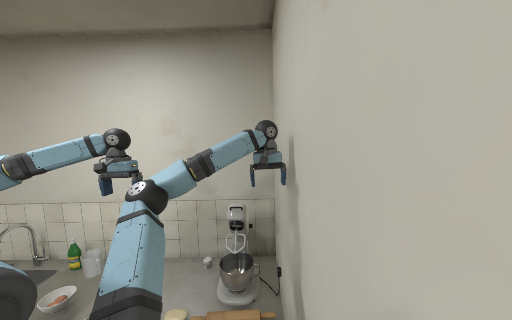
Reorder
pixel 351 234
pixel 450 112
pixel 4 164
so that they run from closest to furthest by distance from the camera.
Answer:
pixel 450 112
pixel 351 234
pixel 4 164

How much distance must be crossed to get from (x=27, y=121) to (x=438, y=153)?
2.183 metres

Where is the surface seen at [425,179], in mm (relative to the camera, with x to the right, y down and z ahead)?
(111, 13, 122)

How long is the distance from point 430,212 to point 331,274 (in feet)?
0.743

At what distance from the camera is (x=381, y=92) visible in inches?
6.44

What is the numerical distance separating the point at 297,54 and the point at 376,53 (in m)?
0.378

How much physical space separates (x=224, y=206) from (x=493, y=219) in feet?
4.567

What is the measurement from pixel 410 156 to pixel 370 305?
0.521 ft

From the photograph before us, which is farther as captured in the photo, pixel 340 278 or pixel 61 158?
pixel 61 158

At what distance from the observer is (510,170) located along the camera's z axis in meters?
0.081

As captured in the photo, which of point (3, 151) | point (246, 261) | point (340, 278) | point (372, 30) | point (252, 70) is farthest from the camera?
point (3, 151)

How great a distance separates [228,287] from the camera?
3.334ft

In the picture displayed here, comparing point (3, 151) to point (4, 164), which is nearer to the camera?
point (4, 164)

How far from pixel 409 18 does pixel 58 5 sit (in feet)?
5.357

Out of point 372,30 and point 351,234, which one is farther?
point 351,234

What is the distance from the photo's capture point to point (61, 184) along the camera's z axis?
1.406 metres

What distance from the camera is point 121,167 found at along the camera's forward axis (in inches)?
23.64

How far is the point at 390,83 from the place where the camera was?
0.500 feet

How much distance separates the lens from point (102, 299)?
11.92 inches

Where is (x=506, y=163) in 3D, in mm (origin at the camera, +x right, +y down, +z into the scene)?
(110, 2, 82)

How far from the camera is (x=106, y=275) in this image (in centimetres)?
32.9

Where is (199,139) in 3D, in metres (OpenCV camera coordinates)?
(-0.409, -0.148, 1.353)

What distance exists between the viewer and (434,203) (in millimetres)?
116
